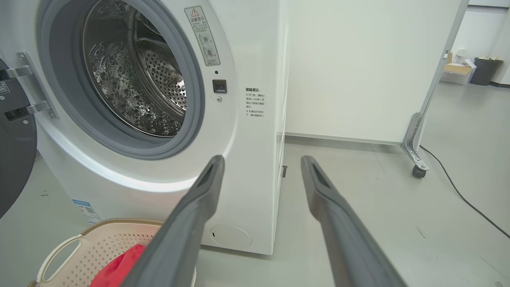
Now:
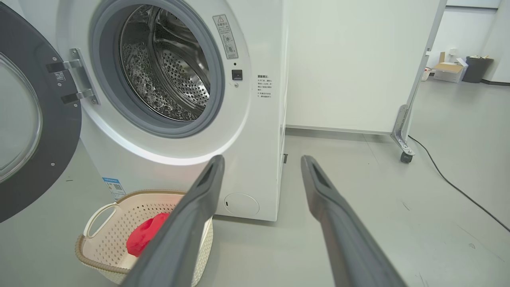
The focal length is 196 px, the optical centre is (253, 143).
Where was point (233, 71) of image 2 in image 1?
[215, 81]
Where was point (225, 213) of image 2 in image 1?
[213, 244]
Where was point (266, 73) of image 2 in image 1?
[257, 86]
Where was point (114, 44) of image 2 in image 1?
[73, 46]
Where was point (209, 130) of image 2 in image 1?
[189, 152]
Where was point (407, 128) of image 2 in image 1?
[418, 138]
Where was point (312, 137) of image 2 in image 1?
[314, 146]
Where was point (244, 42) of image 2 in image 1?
[228, 43]
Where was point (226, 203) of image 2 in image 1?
[213, 234]
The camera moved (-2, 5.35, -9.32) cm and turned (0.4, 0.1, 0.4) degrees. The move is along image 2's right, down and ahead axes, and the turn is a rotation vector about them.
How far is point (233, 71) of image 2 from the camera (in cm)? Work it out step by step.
Match in image 1: (215, 81)
Lens distortion: small
With the camera's turn undone = (215, 81) rotated by (-0.4, -0.1, -0.4) degrees = (214, 83)
Parallax in x = 214 - 233 = -19 px
Pixels from centre = 214 - 253 = -39 px
Depth = (focal length × move right - pixels from centre × move ahead) / parallax = (196 × (-2) - (-39) × (-9.32)) / (-19) = (-392 - 363.48) / (-19) = -755.48 / (-19) = 39.8 cm
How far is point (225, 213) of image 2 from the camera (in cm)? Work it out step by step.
Match in image 1: (213, 244)
Lens distortion: small
With the camera's turn undone = (213, 244) rotated by (-0.4, -0.1, -0.4) degrees = (213, 246)
Parallax in y = 246 - 213 = 33 px
Pixels from centre = 246 - 143 = 103 px
Depth = (focal length × move down - pixels from centre × move ahead) / parallax = (196 × 5.35 - 103 × (-9.32)) / 33 = (1048.6 - (-959.96)) / 33 = 2008.56 / 33 = 60.9 cm
